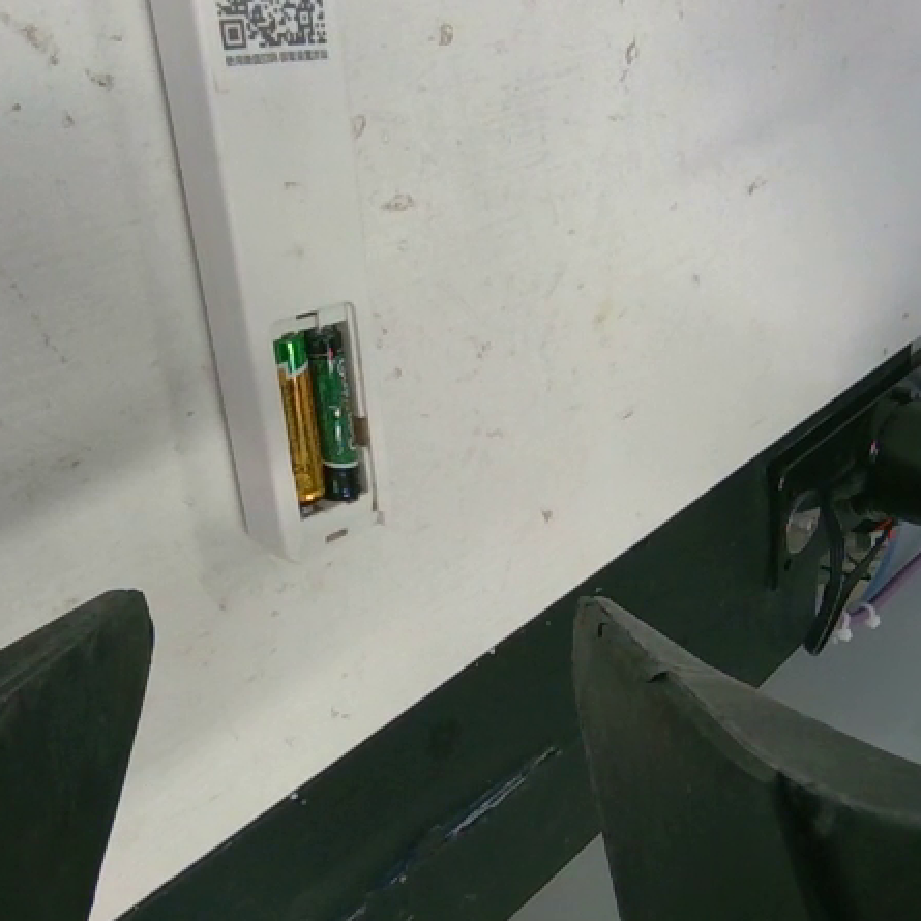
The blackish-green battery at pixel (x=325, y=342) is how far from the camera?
21.4 cm
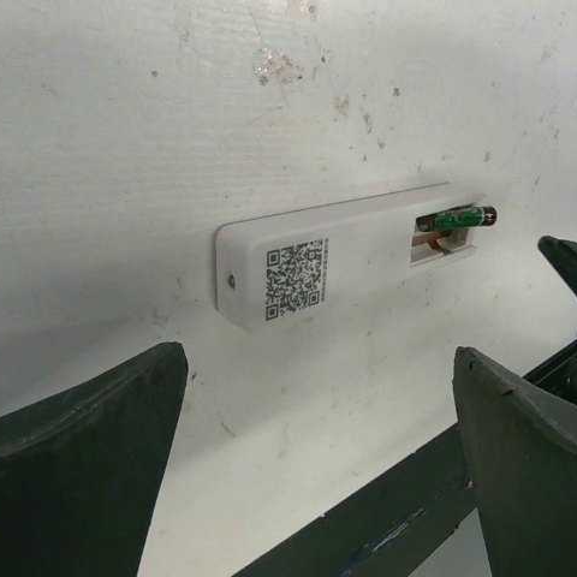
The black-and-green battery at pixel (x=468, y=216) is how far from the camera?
24.8 cm
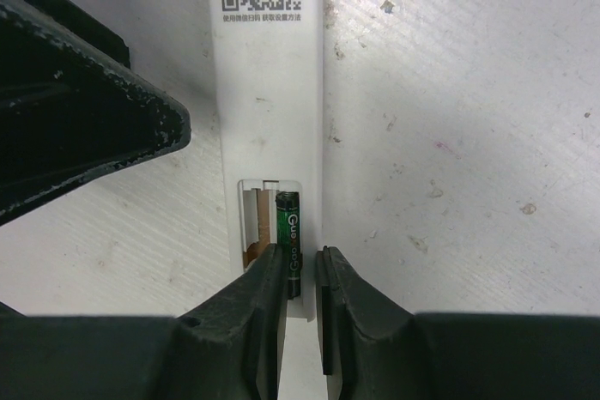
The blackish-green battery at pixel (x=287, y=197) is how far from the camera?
13.8 cm
